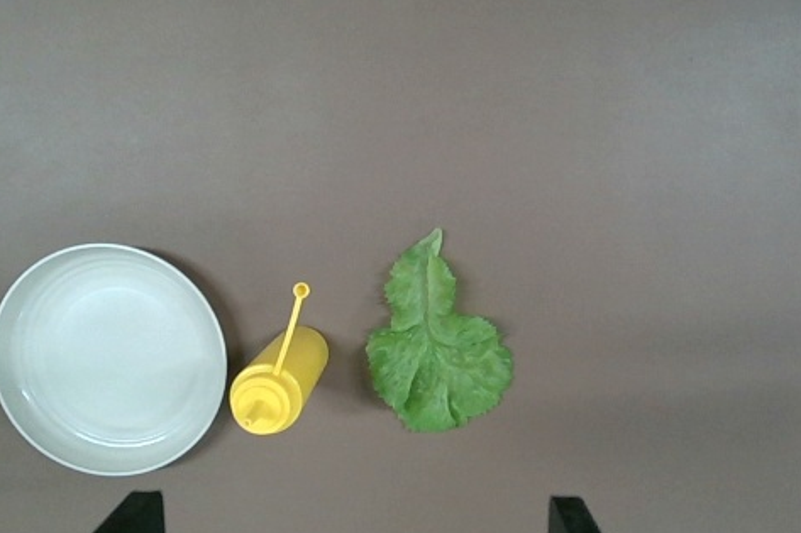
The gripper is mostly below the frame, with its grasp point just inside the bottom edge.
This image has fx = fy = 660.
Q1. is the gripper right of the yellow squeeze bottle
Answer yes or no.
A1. yes

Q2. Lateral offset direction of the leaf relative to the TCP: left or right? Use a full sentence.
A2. The leaf is positioned to the gripper's right.

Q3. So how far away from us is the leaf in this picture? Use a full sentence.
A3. The leaf lies at roughly 0.545 metres from the camera.

